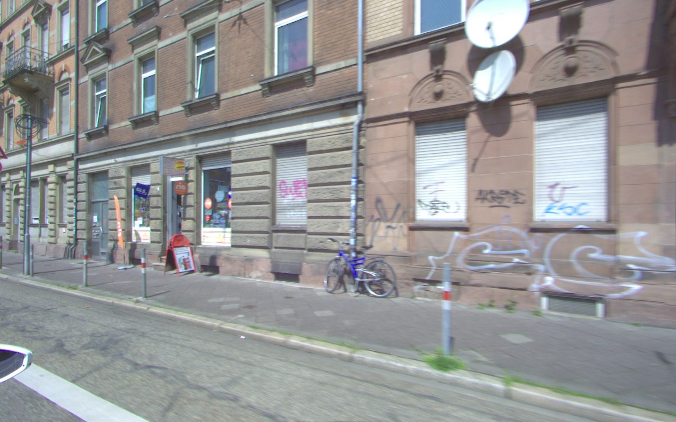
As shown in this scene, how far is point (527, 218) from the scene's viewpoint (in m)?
5.77

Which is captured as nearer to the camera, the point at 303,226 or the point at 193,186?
the point at 303,226

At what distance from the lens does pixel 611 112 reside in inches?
211

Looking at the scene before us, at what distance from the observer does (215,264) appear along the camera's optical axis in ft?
31.5

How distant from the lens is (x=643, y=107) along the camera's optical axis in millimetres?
5020

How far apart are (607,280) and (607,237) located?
2.05 ft

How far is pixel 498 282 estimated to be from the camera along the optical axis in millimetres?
5889

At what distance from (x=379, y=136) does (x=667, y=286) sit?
508 cm

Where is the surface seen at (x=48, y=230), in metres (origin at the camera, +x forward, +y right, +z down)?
(15.64, -13.10, 0.55)

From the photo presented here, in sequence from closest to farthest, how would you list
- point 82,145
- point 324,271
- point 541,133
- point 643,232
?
point 643,232 < point 541,133 < point 324,271 < point 82,145

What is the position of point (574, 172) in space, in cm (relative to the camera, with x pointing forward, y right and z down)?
(567, 388, -72)

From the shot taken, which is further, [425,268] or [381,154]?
[381,154]

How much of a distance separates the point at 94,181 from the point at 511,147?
49.2ft

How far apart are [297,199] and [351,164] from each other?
178cm

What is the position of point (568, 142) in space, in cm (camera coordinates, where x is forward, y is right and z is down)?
(570, 379, -118)

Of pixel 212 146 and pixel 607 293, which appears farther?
pixel 212 146

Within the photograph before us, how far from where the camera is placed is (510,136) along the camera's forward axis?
593 cm

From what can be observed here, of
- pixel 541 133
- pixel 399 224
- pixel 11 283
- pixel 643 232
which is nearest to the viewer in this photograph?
pixel 643 232

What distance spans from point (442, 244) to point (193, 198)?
24.0ft

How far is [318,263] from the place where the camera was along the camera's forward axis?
25.7 ft

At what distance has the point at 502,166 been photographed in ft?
19.6

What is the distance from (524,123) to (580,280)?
101 inches

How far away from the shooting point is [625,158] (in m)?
5.13
